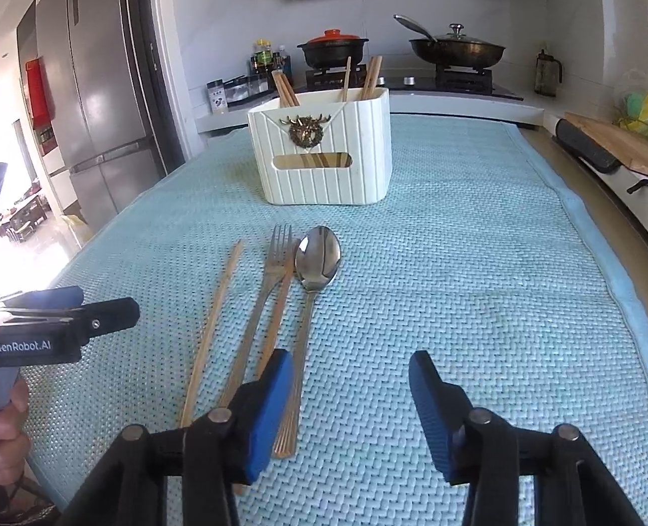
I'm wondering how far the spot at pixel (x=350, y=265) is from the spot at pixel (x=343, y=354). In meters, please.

0.095

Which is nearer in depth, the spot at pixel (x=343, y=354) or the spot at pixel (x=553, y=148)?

spot at pixel (x=343, y=354)

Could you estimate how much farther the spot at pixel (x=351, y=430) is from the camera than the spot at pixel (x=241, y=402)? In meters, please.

0.075

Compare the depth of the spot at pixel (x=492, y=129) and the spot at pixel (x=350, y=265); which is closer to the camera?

spot at pixel (x=350, y=265)

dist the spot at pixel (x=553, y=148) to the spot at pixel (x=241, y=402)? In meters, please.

0.711

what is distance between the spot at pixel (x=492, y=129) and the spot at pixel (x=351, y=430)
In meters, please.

0.687

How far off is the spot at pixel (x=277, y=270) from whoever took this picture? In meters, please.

0.281

